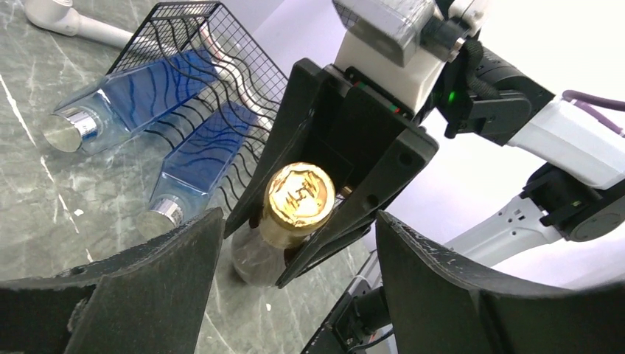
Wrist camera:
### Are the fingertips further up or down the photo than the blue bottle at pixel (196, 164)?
Down.

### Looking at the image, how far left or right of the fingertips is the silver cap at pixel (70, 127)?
Left: 19.7 cm.

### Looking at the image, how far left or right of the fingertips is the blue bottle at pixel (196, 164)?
Left: 11.8 cm.

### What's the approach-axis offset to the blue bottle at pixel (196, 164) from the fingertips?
14.4 cm.

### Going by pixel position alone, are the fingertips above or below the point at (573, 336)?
Above.

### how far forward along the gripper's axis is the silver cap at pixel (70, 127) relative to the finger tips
11.7 cm.

